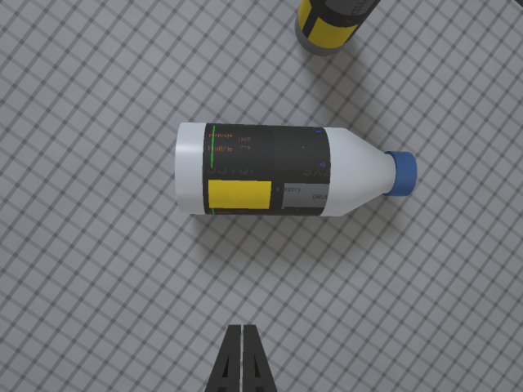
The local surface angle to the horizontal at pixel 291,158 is 11°.
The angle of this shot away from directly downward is 5°.
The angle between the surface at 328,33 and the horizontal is 90°.
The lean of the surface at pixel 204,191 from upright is 61°.
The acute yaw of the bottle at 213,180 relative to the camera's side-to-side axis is 1°.
